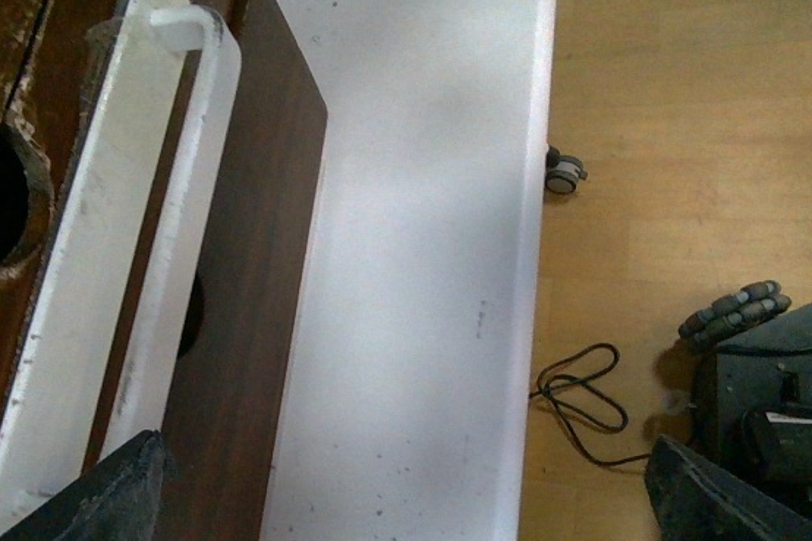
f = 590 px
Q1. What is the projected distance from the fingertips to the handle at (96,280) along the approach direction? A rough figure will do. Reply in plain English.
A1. To be level with the handle at (96,280), the gripper must still advance 8 cm.

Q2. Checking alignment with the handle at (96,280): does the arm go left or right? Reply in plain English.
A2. To bring the tool in line with the handle at (96,280), nudge it left.

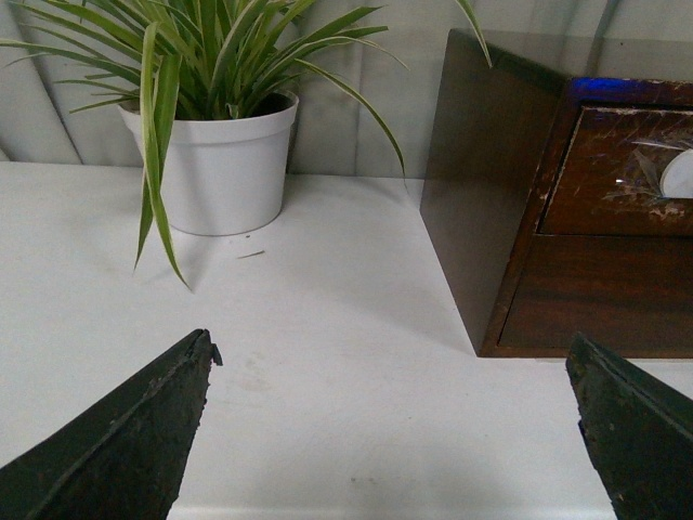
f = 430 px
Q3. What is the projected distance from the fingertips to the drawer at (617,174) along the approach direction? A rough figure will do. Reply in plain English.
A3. To be level with the drawer at (617,174), the gripper must still advance 16 cm.

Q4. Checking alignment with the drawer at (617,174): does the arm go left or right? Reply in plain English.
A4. To bring the tool in line with the drawer at (617,174), nudge it right.

